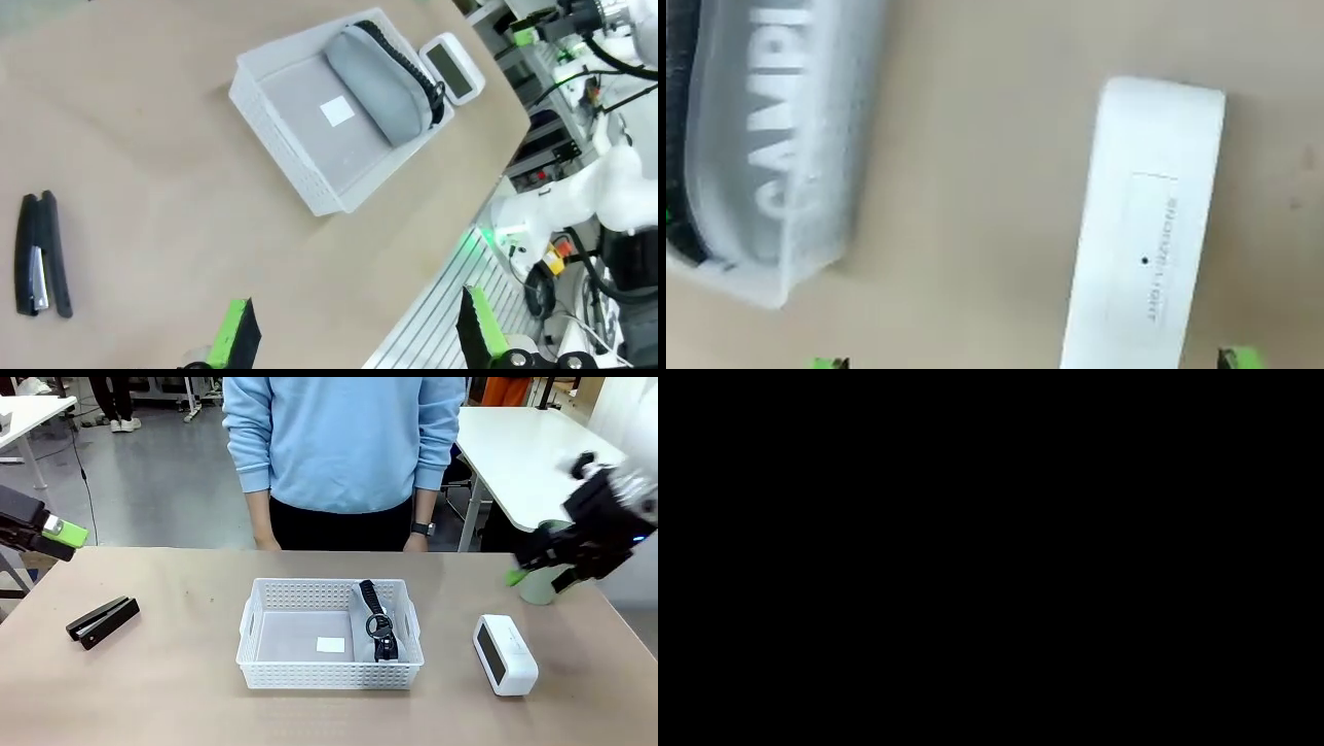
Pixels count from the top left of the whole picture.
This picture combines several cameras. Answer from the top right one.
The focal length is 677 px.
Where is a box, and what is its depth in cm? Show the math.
Location: (1150, 240)
Edges: (1079, 233), (1201, 252)
Apparent span = sqrt((1201 - 1079)^2 + (252 - 233)^2) = 123 px
Real span: about 4.7 cm
Depth = focal length * real span / apparent span = 677 * 4.7 / 123 = 25.9 cm
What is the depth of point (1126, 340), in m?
0.255
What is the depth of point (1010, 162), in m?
0.339
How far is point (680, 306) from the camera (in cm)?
42.1
